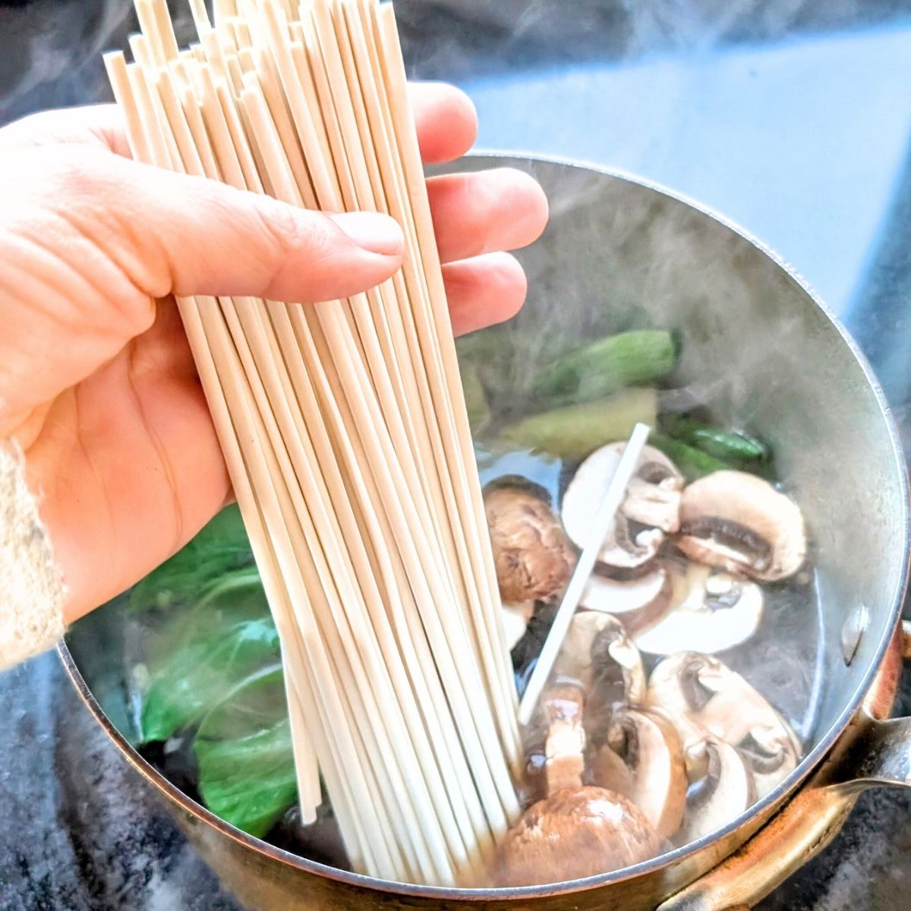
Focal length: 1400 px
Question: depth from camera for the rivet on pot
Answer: 36.0 cm.

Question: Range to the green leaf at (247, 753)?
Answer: 35.5 cm.

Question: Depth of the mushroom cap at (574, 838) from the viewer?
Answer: 31.7 cm.

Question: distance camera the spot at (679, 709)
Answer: 36.7 cm.

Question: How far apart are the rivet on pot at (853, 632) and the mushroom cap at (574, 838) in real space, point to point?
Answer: 9.6 cm.

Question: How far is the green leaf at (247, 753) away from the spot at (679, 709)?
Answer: 11.2 cm.

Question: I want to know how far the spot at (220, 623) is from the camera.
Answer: 38.8 cm.

